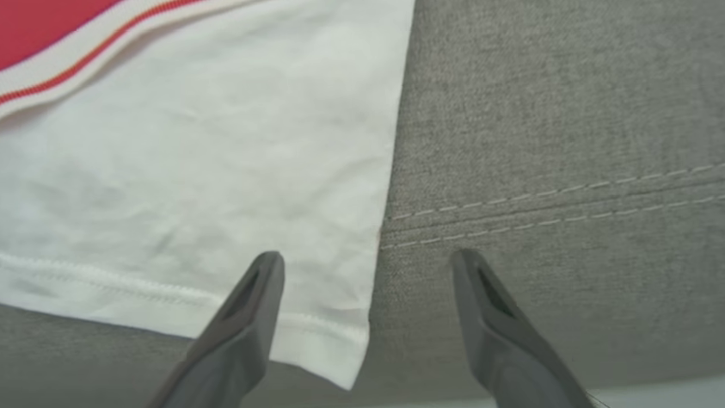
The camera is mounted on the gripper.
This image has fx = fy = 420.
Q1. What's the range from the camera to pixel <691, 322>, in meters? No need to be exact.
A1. Approximately 0.12 m.

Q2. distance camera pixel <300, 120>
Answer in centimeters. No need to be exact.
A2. Depth: 11 cm.

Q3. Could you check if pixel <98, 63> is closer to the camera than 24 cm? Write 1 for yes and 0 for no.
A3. 1

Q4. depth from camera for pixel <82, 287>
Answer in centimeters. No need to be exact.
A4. 12 cm.

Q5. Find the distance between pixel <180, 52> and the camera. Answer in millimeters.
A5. It's roughly 117 mm from the lens.

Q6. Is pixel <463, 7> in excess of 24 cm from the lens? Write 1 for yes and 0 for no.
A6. 0

